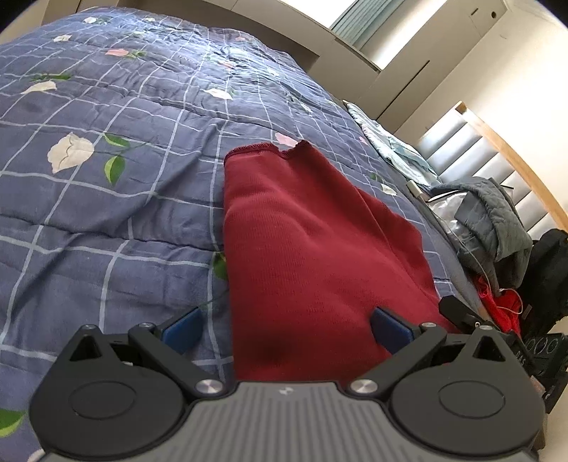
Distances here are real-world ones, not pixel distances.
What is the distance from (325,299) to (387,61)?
2127 mm

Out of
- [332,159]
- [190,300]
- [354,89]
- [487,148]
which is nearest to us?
[190,300]

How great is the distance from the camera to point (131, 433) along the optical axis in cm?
3.8

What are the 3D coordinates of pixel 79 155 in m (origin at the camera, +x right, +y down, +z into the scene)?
(-0.167, -0.072, 0.154)

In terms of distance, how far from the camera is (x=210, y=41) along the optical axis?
2.135 feet

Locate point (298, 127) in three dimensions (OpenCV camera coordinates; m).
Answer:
(0.020, -0.211, 0.438)

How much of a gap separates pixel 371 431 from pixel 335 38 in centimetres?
193.9

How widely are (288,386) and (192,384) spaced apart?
0.026 m

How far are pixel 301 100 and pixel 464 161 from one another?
49.98 inches

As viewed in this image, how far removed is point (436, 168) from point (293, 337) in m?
1.719

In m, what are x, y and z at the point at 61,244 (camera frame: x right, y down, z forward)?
(-0.139, -0.001, 0.118)

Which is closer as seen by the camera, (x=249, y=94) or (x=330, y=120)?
(x=249, y=94)

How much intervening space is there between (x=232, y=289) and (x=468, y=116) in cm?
196.6

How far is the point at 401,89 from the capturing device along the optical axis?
5.639 feet

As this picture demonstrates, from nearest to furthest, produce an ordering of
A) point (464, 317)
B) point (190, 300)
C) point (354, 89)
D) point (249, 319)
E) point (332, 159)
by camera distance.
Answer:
point (249, 319)
point (190, 300)
point (464, 317)
point (332, 159)
point (354, 89)

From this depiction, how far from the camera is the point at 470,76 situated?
1.417 metres

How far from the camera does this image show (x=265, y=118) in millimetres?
378

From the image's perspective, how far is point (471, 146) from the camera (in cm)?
126.9

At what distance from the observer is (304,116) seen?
50.4 cm

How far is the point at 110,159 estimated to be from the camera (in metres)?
0.172

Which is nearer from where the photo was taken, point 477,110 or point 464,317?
point 464,317

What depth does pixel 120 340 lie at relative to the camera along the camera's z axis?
80 mm

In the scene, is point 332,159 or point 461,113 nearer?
point 332,159
